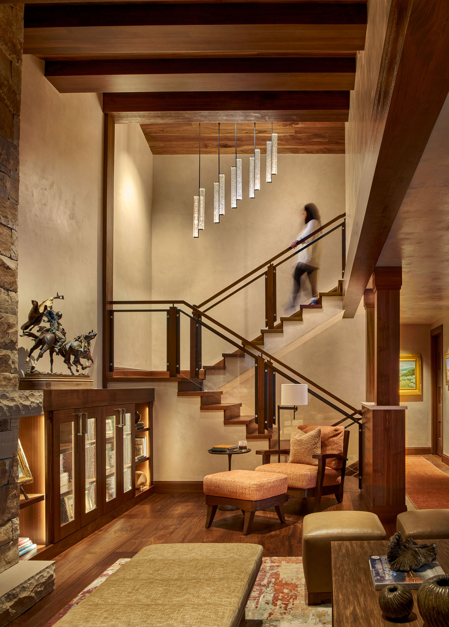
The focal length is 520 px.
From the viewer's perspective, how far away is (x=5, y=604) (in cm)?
293

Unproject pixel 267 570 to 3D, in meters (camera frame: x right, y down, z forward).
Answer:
(0.31, 1.87, 3.76)

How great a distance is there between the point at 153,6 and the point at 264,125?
4.45 meters

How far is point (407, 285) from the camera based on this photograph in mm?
6586

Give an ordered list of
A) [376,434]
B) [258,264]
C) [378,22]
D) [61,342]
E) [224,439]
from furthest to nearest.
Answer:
[258,264] → [224,439] → [376,434] → [61,342] → [378,22]

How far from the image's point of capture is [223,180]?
6.87 m

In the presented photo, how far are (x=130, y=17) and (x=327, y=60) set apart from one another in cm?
200

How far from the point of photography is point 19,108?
3.67 meters

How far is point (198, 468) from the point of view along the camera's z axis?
6652mm

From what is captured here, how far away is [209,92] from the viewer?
5.97m

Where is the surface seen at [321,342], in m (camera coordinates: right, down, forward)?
(1.57, 0.46, 8.35)

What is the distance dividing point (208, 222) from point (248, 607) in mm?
7397

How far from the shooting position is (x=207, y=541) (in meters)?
4.50

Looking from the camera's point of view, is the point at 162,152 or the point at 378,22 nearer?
the point at 378,22

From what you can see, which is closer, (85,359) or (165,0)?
(165,0)

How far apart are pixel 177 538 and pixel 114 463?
115 cm

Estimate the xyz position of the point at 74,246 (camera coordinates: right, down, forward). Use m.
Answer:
(-1.62, -0.73, 5.56)

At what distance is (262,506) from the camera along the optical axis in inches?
189

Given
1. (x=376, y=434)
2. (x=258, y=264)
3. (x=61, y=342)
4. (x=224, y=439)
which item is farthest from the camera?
(x=258, y=264)

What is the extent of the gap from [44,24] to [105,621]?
427 centimetres

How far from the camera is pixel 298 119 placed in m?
6.20

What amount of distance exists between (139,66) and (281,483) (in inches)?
171

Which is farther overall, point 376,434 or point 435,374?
point 435,374
